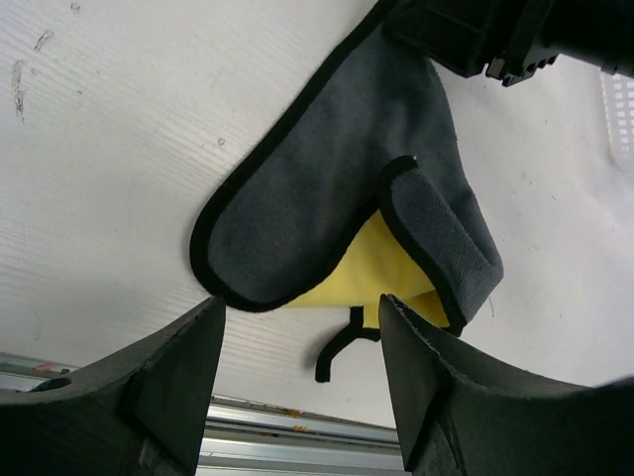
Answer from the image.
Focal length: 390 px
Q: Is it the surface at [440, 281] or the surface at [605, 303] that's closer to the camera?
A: The surface at [440, 281]
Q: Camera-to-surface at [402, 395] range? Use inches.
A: 4.5 in
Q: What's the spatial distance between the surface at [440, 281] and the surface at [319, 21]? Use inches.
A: 7.3 in
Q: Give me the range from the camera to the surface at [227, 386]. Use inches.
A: 9.7 in
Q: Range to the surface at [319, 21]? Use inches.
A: 10.0 in
